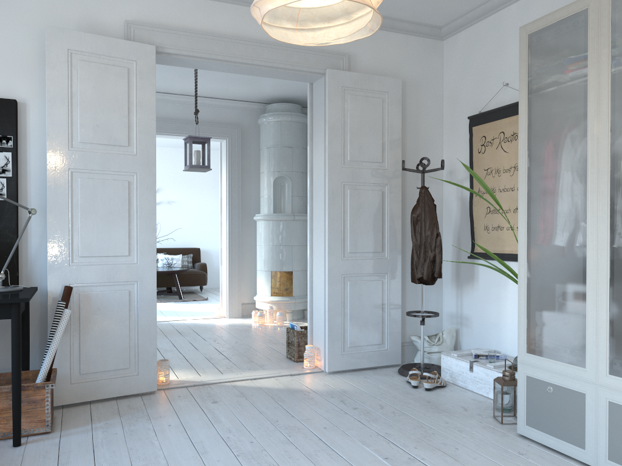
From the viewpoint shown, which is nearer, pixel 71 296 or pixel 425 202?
pixel 71 296

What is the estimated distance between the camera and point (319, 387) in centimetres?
381

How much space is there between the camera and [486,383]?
3.56 m

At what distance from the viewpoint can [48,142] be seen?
3270 millimetres

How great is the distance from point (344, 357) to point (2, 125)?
112 inches

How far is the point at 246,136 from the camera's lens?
708 cm

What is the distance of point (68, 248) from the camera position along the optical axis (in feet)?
11.0

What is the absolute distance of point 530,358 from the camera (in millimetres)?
2797

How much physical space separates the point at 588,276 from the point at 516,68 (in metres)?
1.99

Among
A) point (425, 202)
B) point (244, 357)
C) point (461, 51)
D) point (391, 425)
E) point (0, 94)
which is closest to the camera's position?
point (391, 425)

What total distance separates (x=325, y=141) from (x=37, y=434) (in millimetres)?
2711

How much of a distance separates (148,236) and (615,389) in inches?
110

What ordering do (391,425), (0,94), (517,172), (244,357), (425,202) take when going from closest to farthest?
(391,425) → (0,94) → (517,172) → (425,202) → (244,357)

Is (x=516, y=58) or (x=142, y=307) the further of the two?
(x=516, y=58)

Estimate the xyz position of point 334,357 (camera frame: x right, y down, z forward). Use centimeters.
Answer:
(18, 88, 416)

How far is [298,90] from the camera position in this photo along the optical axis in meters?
6.46

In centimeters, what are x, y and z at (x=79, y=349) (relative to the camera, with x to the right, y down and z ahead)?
(-146, 67, 339)

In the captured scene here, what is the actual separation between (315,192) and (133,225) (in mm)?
1478

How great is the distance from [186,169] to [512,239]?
3037 millimetres

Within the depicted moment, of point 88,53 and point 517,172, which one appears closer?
point 88,53

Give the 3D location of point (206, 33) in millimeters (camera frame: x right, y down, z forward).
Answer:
(-736, -1475, 3781)

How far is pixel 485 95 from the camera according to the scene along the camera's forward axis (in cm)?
416

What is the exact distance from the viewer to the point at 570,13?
2.56 meters
